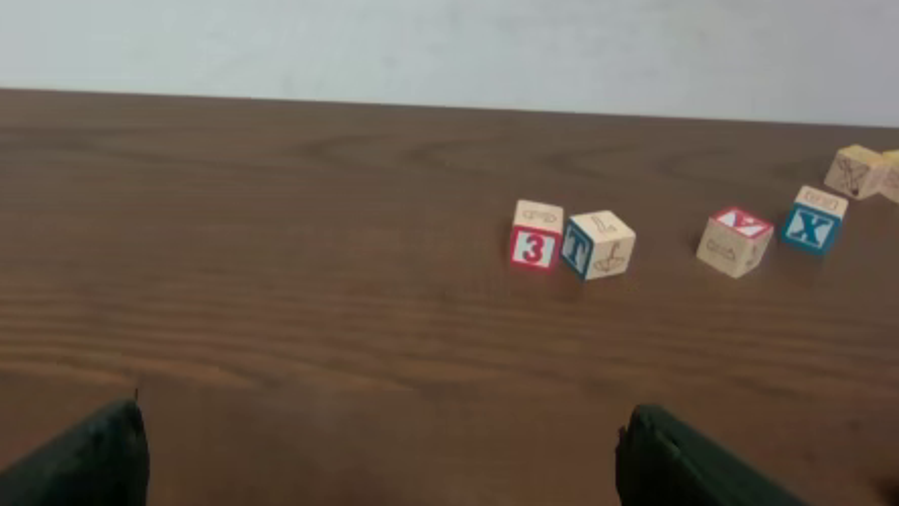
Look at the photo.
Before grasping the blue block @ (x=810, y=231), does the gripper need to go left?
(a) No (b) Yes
(a) No
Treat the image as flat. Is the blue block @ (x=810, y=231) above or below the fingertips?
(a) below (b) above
(b) above
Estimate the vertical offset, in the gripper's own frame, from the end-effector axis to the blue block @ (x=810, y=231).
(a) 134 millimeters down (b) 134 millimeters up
(a) 134 millimeters down
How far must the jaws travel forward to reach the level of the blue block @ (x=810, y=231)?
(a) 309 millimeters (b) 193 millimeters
(a) 309 millimeters
